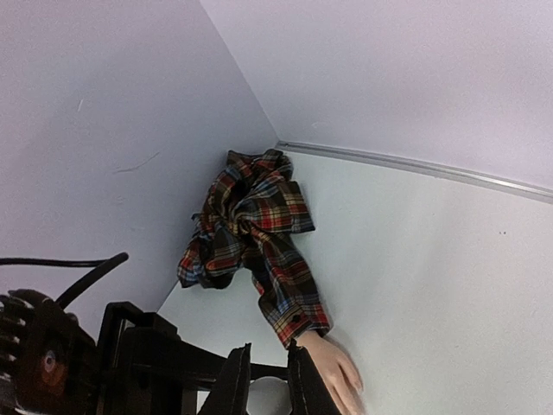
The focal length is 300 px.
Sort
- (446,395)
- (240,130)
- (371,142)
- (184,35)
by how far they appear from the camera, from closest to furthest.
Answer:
(446,395), (184,35), (371,142), (240,130)

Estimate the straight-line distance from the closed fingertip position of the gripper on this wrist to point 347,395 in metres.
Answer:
0.387

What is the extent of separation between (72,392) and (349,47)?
0.607 metres

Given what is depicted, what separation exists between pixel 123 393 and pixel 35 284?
54.3 centimetres

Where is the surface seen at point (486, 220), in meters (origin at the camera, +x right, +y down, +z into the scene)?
(0.418, 0.023, 0.470)

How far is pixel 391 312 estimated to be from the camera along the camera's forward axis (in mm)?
460

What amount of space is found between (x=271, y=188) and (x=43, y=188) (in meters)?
0.483

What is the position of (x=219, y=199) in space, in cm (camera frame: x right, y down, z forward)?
(-12.0, -2.0, 69.4)

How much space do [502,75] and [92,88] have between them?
737 millimetres

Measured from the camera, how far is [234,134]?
2.547ft

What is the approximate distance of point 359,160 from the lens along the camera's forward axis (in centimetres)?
70.9

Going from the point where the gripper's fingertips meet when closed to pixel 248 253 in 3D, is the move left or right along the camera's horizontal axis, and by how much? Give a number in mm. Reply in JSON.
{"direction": "left", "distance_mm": 49}

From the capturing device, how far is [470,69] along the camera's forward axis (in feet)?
1.264

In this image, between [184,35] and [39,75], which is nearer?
[39,75]

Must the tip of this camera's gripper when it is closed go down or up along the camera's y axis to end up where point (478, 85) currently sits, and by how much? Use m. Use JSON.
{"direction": "up", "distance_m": 0.263}

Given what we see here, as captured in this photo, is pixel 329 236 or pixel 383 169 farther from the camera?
pixel 383 169

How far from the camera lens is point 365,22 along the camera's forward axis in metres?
0.435

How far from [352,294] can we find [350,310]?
1.27 inches

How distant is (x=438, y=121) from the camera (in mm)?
516

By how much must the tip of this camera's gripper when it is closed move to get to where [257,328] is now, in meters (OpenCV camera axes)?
(-0.028, 0.185, 0.456)

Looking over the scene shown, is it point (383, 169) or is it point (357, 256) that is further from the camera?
point (383, 169)

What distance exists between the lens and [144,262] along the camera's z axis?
2.142ft

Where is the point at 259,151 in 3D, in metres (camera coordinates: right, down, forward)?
(-0.031, -0.164, 0.859)

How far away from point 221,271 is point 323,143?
0.440 metres

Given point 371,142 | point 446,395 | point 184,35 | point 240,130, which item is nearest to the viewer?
point 446,395

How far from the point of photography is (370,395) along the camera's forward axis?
39.0 cm

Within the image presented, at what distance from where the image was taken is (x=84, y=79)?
459 millimetres
